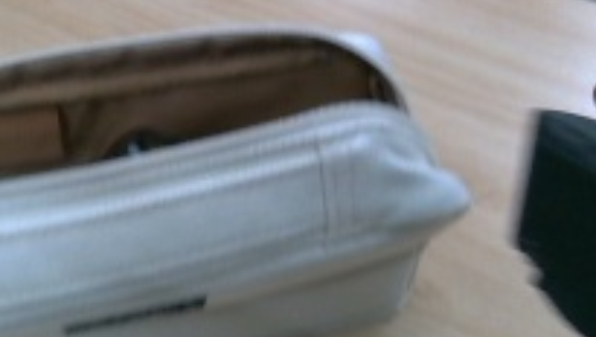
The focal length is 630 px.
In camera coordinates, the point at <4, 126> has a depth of 194 millimeters.
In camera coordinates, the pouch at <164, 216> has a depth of 157 millimeters.
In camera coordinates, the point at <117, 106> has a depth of 206 millimeters.
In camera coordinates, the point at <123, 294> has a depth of 162 millimeters.
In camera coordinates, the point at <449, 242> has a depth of 290 millimeters.
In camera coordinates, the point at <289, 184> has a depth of 166 millimeters.
